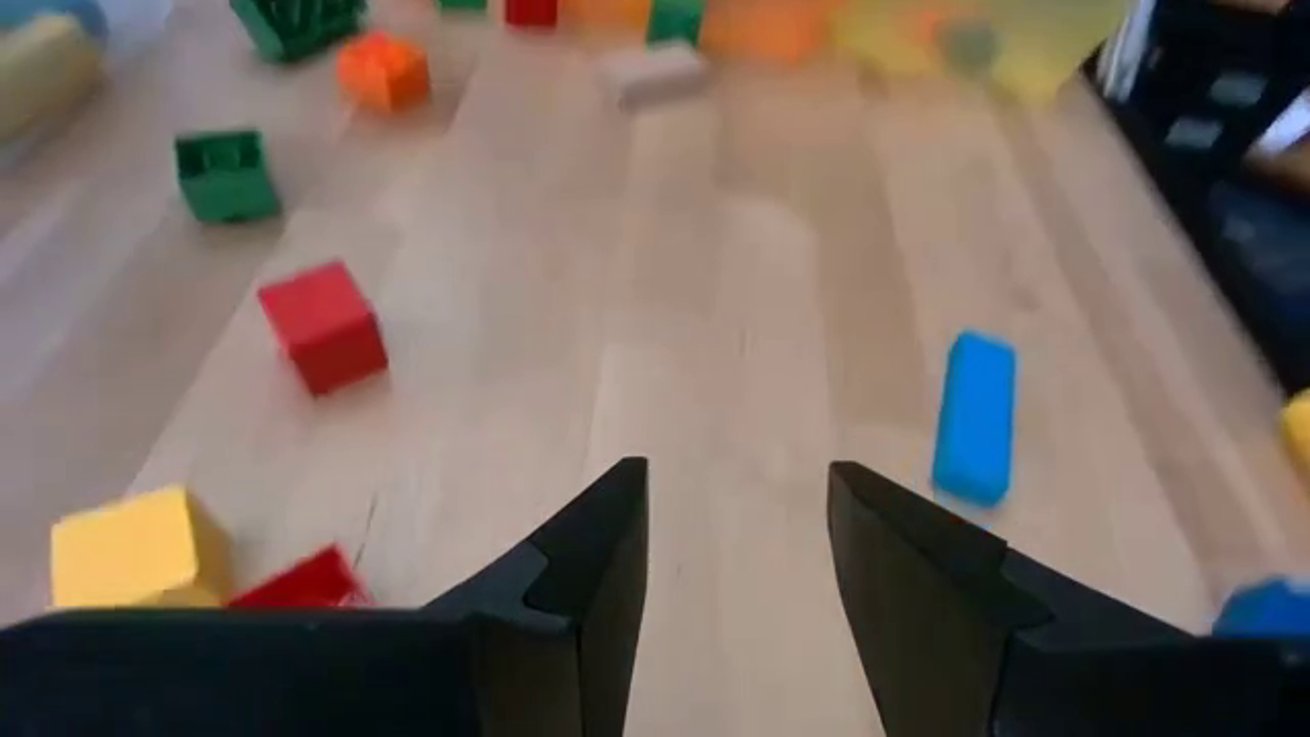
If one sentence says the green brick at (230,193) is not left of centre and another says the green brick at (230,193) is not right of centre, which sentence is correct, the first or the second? the second
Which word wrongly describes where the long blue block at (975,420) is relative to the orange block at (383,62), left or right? left
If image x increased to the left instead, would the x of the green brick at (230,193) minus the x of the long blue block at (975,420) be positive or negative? positive
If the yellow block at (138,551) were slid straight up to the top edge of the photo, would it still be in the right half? no
